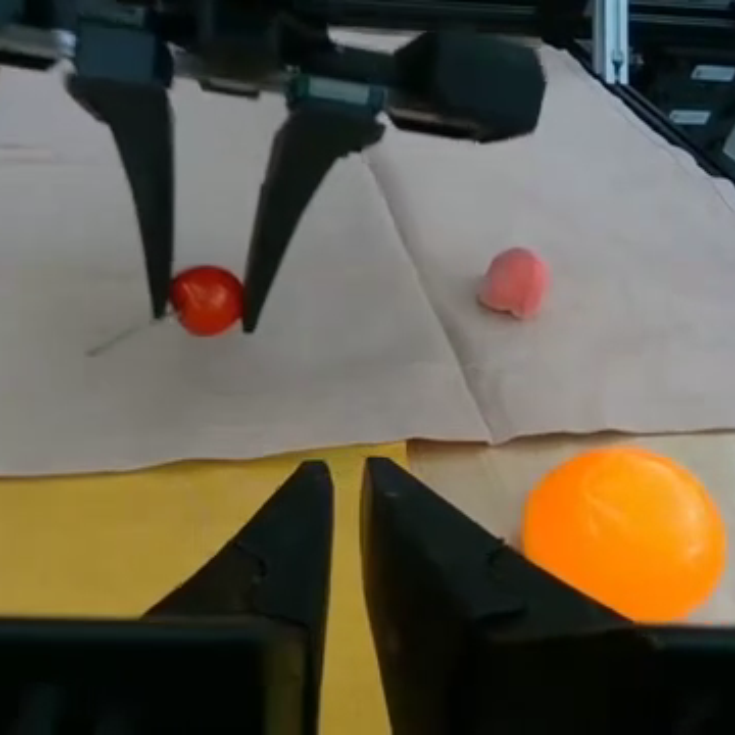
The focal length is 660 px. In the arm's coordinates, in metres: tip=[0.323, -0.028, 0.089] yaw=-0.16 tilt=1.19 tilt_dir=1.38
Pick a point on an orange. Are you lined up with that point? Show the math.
Orange: pixel (625, 533)
Going straight down, the gripper lands at: (294, 716)
Gap right in the picture ≈ 0.087 m
Gap up in the picture ≈ 0.034 m
Picture right, in the arm's axes = (cos(yaw), sin(yaw)) = (cos(-0.16), sin(-0.16)) = (0.987, -0.159)
Picture up, in the arm's axes = (-sin(yaw), cos(yaw)) = (0.159, 0.987)
Move = gap right × picture right + gap up × picture up = 0.087 × (0.987, -0.159) + 0.034 × (0.159, 0.987) = (0.091, 0.020) m
New position = tip + move = (0.323, -0.028) + (0.091, 0.020) = (0.414, -0.008) m
Distance to move = √(0.091² + 0.020²) = 0.093 m
Lined up (within 0.02 m)? 0.093 ≥ 0.02, so no
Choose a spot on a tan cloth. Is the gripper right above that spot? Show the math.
Tan cloth: pixel (301, 350)
Going straight down, the gripper lands at: (294, 716)
Gap right in the picture ≈ 0.003 m
Gap up in the picture ≈ 0.142 m
Picture right, in the arm's axes = (cos(yaw), sin(yaw)) = (cos(-0.16), sin(-0.16)) = (0.987, -0.159)
Picture up, in the arm's axes = (-sin(yaw), cos(yaw)) = (0.159, 0.987)
Move = gap right × picture right + gap up × picture up = 0.003 × (0.987, -0.159) + 0.142 × (0.159, 0.987) = (0.026, 0.140) m
New position = tip + move = (0.323, -0.028) + (0.026, 0.140) = (0.349, 0.112) m
Distance to move = √(0.026² + 0.140²) = 0.142 m
Lined up (within 0.02 m)? 0.142 ≥ 0.02, so no
